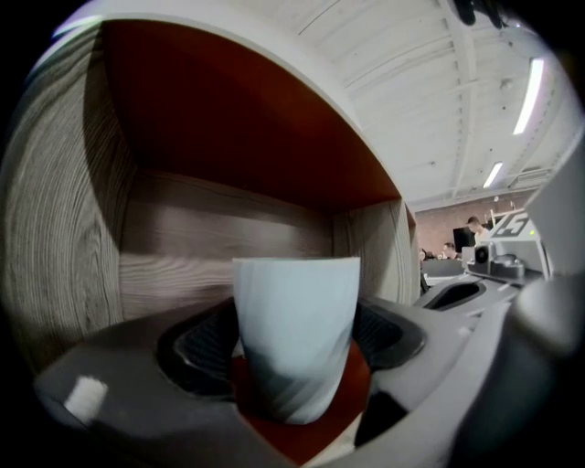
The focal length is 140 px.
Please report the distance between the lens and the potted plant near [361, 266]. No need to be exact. Not in the image
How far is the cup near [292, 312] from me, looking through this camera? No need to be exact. Around 2 inches
